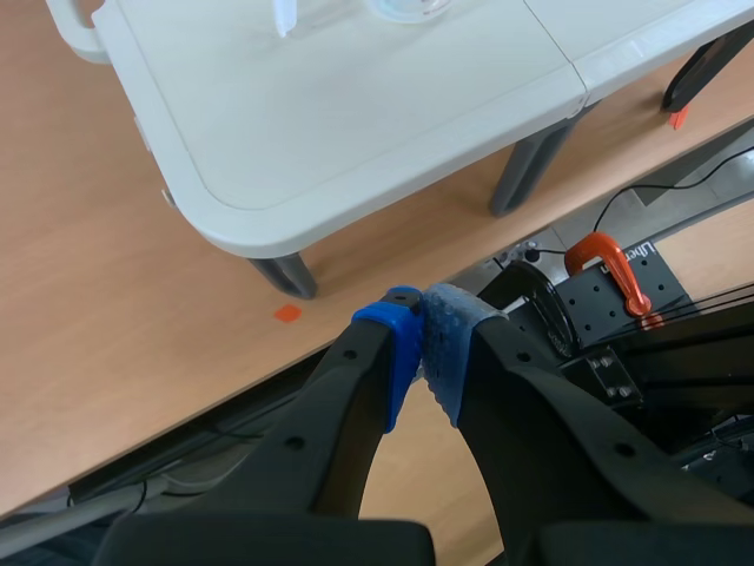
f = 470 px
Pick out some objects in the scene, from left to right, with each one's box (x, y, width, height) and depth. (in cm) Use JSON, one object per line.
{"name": "white plastic folding table", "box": [47, 0, 707, 298], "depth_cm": 29.3}
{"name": "orange clamp", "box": [564, 232, 88, 85], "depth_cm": 49.2}

